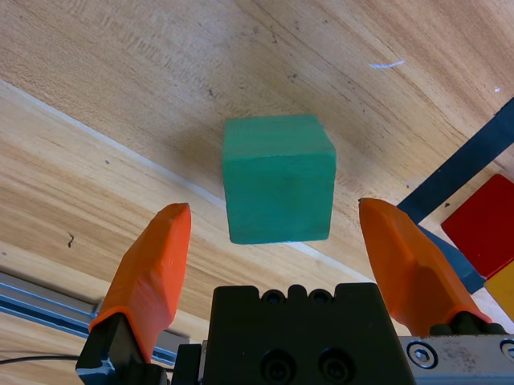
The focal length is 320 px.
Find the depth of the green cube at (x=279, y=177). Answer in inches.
4.4 inches
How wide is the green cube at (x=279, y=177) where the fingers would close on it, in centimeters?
4.0 centimeters
